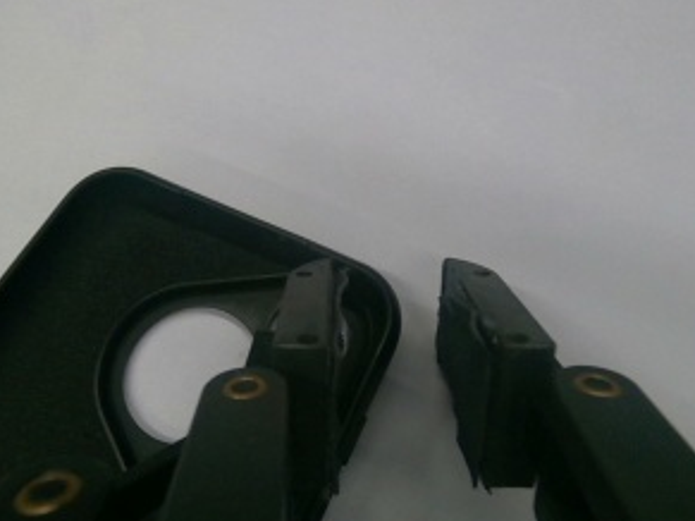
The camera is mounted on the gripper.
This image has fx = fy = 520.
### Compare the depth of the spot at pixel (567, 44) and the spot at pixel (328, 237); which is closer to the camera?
spot at pixel (328, 237)

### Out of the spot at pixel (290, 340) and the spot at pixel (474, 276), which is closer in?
spot at pixel (290, 340)

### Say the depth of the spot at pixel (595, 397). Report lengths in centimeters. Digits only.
6.4

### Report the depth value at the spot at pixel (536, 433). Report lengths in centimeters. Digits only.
6.7

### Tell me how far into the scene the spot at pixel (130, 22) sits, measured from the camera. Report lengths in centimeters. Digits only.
15.1

